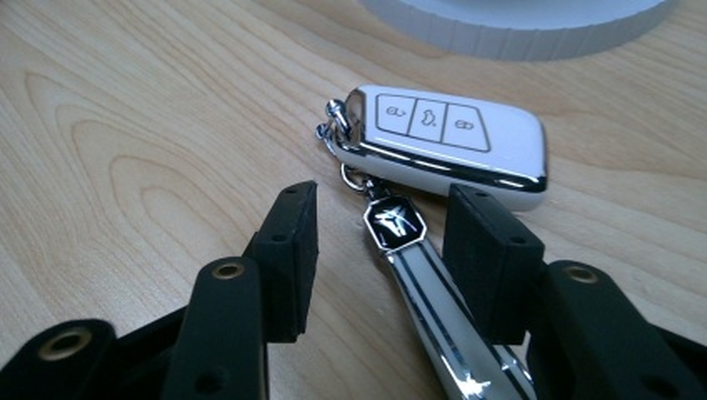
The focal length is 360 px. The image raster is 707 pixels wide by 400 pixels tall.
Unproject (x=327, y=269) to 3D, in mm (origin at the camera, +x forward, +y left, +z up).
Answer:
(116, 8, -22)

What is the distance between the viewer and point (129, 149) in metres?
0.143

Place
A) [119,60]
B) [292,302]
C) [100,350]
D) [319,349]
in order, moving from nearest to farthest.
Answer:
[100,350] → [292,302] → [319,349] → [119,60]

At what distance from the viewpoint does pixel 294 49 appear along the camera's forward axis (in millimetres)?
161

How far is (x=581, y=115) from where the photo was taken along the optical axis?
135 millimetres

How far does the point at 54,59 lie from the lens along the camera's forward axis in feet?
0.557

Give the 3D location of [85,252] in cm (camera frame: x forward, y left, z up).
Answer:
(12.4, 9.2, -1.8)

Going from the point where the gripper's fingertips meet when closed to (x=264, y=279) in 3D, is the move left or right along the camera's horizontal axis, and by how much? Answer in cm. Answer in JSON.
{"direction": "left", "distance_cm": 2.7}

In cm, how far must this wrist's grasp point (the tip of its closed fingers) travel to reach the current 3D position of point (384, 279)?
1.6

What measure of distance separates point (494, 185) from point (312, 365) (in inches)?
2.88

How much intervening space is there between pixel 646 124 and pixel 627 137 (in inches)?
0.40

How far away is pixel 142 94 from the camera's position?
0.510 ft

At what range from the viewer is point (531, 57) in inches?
5.79

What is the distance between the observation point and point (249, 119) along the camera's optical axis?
5.72 inches

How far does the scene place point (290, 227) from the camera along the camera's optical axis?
0.080 meters

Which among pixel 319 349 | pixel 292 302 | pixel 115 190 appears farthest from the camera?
pixel 115 190

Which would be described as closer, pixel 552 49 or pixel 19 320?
pixel 19 320

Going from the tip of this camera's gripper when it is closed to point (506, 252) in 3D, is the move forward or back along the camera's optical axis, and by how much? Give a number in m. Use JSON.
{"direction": "back", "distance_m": 0.041}

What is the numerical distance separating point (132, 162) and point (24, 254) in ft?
0.153

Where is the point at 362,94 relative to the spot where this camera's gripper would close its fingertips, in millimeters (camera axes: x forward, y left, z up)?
(9, 5, 44)

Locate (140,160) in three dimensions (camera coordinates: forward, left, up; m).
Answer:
(0.140, 0.082, 0.016)

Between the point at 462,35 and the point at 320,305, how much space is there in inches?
4.70

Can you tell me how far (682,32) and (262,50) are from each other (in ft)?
0.586

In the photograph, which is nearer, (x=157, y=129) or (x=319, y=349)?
(x=319, y=349)

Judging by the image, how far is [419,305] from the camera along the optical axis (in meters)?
0.099

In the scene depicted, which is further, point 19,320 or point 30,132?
point 30,132

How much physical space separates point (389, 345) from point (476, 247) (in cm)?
4.3
